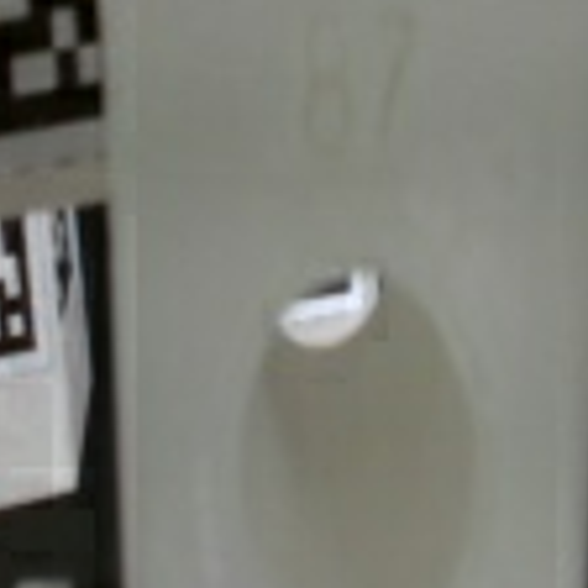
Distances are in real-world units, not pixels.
Between the point at (44,238) and the point at (97,480), how far is it? Use a full sentence.
Measured in 3D, the distance from the point at (97,480) to the point at (44,238) is 57 mm.

Between the point at (2,165) and the point at (2,454), which is at greater depth? Use a full sentence.
Between the point at (2,165) and the point at (2,454), the greater distance from the camera belongs to the point at (2,454).

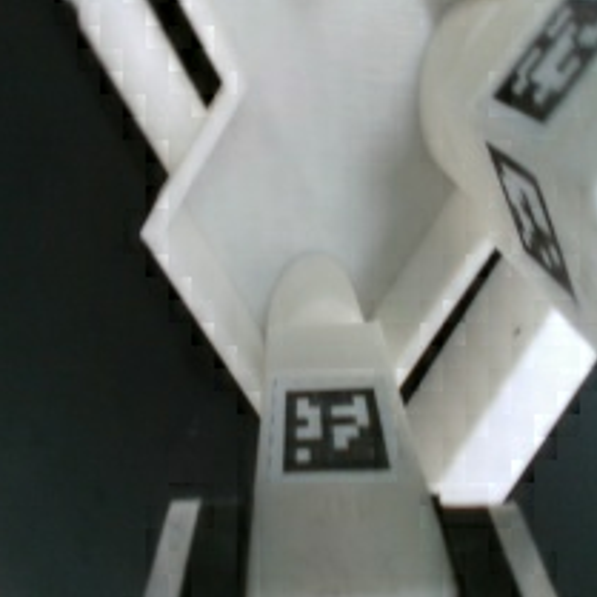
Between the point at (58,81) and the point at (249,381), how far is it? Use a full sentence.
Measured in 3D, the distance from the point at (249,381) to the point at (58,81) is 75 mm.

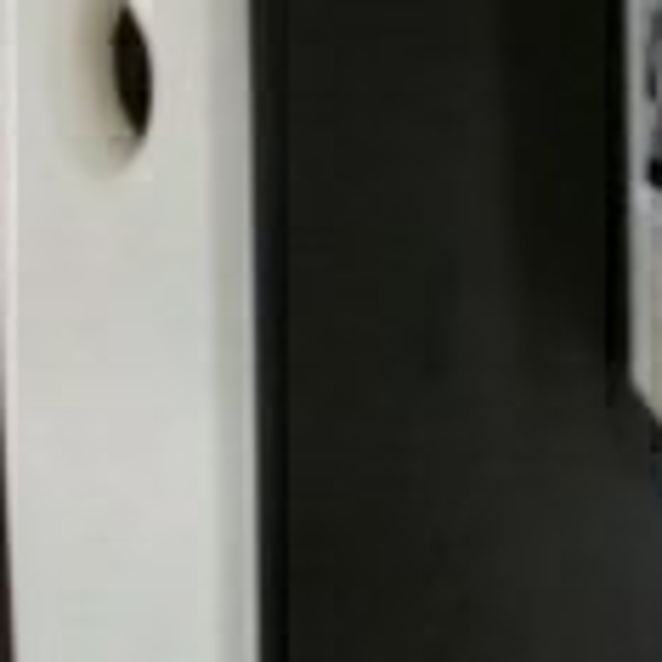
Between the point at (636,212) and the point at (183,149), how far is it? Use a full sentence.
Measured in 3D, the distance from the point at (183,149) to the point at (636,212) is 73 mm.

